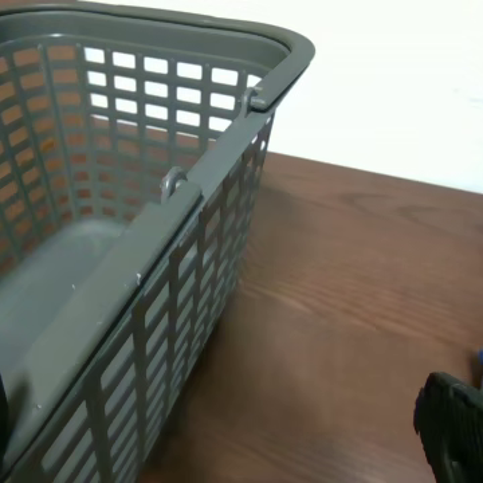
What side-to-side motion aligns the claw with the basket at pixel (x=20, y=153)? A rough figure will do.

Left: 20 centimetres.

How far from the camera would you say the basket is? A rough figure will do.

46 centimetres.

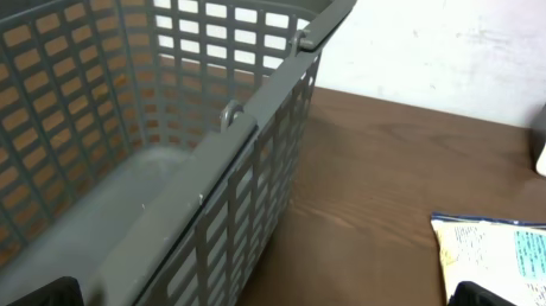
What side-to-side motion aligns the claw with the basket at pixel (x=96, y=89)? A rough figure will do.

Left: 20 centimetres.

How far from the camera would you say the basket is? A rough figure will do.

46 centimetres.

